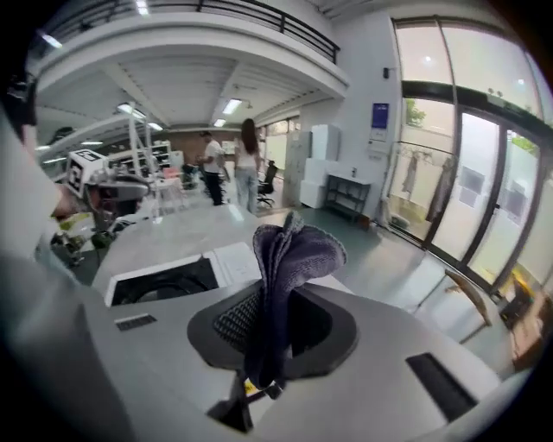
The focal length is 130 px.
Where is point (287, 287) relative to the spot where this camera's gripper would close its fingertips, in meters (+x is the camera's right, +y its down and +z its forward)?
(0.015, 0.000, -0.015)

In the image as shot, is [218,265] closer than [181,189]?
Yes

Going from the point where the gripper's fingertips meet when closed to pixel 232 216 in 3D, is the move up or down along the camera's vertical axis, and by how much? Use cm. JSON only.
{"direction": "up", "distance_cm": 5.7}

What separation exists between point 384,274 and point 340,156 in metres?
2.199

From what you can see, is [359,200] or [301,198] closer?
[359,200]

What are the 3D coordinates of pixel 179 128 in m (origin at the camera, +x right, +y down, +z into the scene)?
(-4.273, -3.905, 4.272)

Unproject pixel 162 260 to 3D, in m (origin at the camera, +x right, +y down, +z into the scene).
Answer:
(-0.350, 0.132, 0.312)

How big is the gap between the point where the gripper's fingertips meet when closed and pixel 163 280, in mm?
218

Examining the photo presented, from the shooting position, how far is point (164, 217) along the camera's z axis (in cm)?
53.9

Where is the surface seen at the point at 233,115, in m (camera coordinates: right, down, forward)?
(-1.610, -3.813, 4.030)

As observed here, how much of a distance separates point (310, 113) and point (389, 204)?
8.734ft

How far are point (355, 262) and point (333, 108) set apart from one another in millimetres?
2872

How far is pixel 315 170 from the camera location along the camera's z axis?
2422mm

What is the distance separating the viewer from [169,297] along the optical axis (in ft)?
0.518

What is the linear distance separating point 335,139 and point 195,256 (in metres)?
2.819

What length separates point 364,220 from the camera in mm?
2169

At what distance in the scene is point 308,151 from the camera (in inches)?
99.45

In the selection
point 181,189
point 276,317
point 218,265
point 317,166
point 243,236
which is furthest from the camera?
point 181,189

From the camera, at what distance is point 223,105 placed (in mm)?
2915

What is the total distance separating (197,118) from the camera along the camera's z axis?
3954 millimetres

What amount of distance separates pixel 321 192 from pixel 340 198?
420mm

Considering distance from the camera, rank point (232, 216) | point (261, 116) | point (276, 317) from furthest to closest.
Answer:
point (261, 116)
point (232, 216)
point (276, 317)

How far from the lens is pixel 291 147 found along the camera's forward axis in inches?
114.50

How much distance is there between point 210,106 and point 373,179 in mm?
4766

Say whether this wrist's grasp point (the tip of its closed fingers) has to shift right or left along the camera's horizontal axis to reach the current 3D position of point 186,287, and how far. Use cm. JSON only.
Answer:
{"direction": "left", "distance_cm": 14.7}

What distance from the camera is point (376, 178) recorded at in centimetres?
183.6

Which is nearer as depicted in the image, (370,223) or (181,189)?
(370,223)
